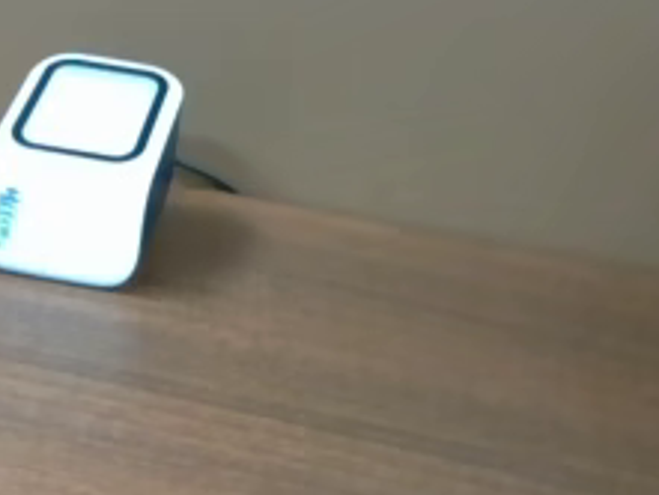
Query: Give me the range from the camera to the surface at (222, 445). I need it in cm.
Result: ~41.0 cm.
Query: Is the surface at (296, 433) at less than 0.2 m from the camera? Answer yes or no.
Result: No.
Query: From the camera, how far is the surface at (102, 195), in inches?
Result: ~19.3 in.
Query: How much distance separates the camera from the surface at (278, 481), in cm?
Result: ~39.4 cm.
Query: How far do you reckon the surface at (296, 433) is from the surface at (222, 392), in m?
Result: ~0.043 m.
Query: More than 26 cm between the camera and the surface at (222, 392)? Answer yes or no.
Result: Yes.
